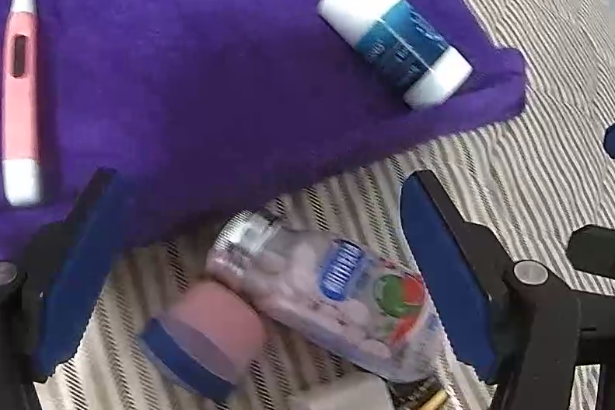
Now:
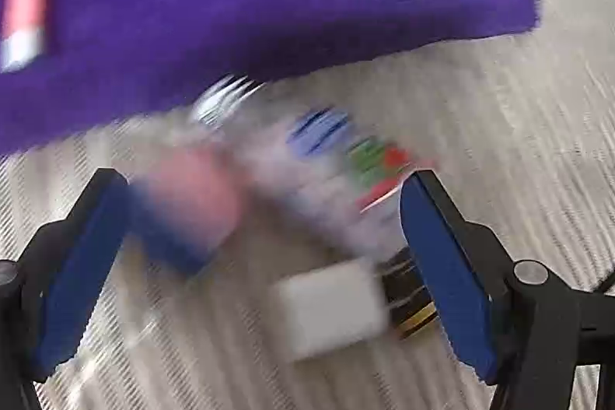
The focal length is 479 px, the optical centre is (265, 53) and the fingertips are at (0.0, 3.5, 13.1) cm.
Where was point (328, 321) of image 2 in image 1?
out of view
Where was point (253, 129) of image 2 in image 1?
[269, 259]
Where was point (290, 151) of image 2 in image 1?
[306, 278]
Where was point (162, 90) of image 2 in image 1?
[171, 217]
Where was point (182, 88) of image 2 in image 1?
[194, 217]
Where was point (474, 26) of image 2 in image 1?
[471, 126]
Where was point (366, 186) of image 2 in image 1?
[384, 314]
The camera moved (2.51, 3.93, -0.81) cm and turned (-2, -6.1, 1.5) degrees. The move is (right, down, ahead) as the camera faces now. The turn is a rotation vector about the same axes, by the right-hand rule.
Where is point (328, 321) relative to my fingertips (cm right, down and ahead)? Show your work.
Match in image 1: out of view, so can't triangulate
Estimated depth: about 12.9 cm
Right of the camera: about 1.9 cm
Down from the camera: about 8.2 cm
From the fingertips = (right, down, depth) - fingertips = (1.9, 8.2, 12.9) - (0.0, 3.5, 13.1) = (1.9, 4.7, -0.2) cm
Is that point where the fingertips would close? no
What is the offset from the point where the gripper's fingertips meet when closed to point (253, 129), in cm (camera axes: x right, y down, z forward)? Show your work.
Match in image 1: (269, 259)
Lens distortion: too large to triangulate
Estimated depth: about 15.4 cm
Right of the camera = (x - centre x) * depth / focal length = (253 - 265) * 15.4 / 479 = -0.4 cm
Down from the camera = (y - centre y) * depth / focal length = (129 - 53) * 15.4 / 479 = 2.4 cm
From the fingertips = (right, down, depth) - fingertips = (-0.4, 2.4, 15.4) - (0.0, 3.5, 13.1) = (-0.4, -1.1, 2.3) cm
Is that point where the fingertips would close? no
